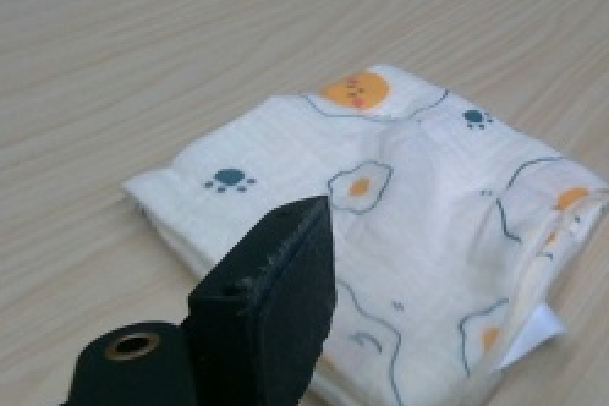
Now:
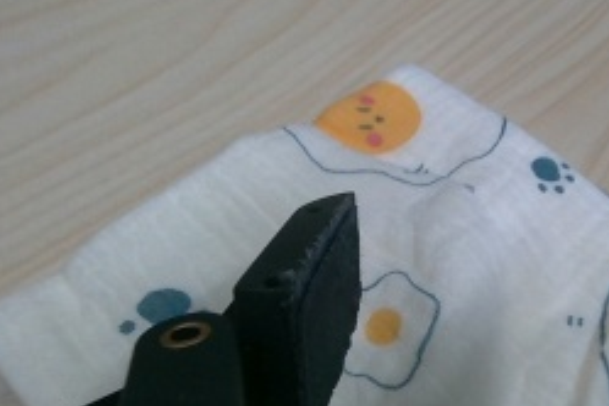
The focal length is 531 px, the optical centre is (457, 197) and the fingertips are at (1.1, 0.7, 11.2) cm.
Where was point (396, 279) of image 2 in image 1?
[368, 165]
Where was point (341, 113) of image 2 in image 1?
[336, 88]
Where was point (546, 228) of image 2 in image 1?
[470, 145]
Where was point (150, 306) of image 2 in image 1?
[222, 176]
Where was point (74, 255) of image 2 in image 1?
[175, 156]
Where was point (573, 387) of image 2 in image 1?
[480, 220]
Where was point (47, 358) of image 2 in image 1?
[166, 196]
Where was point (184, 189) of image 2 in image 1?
[238, 122]
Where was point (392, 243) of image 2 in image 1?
[365, 149]
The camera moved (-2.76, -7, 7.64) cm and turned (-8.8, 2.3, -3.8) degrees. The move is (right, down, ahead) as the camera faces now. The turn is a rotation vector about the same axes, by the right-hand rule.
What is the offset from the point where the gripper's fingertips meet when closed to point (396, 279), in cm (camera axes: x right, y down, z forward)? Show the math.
Same point in image 1: (368, 165)
Lens distortion: small
Corrected for the turn = (368, 165) rotated by (8.8, -2.3, 3.8) degrees = (349, 74)
Parallax in y = 74 - 279 = -205 px
Pixels from centre = 74 - 197 = -123 px
Depth = (focal length · move down - pixels from centre · move ahead) / parallax = (531 · (-7) - (-123) · 7.64) / (-205) = (-3717 - (-939.72)) / (-205) = -2777.28 / (-205) = 13.5 cm
Right of the camera = (x - centre x) · depth / focal length = (396 - 457) · 13.5 / 531 = -1.6 cm
Down from the camera = (y - centre y) · depth / focal length = (279 - 197) · 13.5 / 531 = 2.1 cm
From the fingertips = (right, down, depth) - fingertips = (-1.6, 2.1, 13.5) - (1.1, 0.7, 11.2) = (-2.7, 1.4, 2.3) cm
Between the fingers? no
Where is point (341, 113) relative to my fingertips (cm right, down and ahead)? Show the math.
Same point in image 1: (336, 88)
Lens distortion: small
Corrected for the turn = (336, 88) rotated by (8.8, -2.3, 3.8) degrees = (318, -11)
Parallax in y = -11 - 113 = -124 px
Pixels from centre = -11 - 197 = -208 px
Depth = (focal length · move down - pixels from centre · move ahead) / parallax = (531 · (-7) - (-208) · 7.64) / (-124) = (-3717 - (-1589.12)) / (-124) = -2127.88 / (-124) = 17.2 cm
Right of the camera = (x - centre x) · depth / focal length = (341 - 457) · 17.2 / 531 = -3.8 cm
Down from the camera = (y - centre y) · depth / focal length = (113 - 197) · 17.2 / 531 = -2.7 cm
From the fingertips = (right, down, depth) - fingertips = (-3.8, -2.7, 17.2) - (1.1, 0.7, 11.2) = (-4.9, -3.4, 6.0) cm
Between the fingers? no
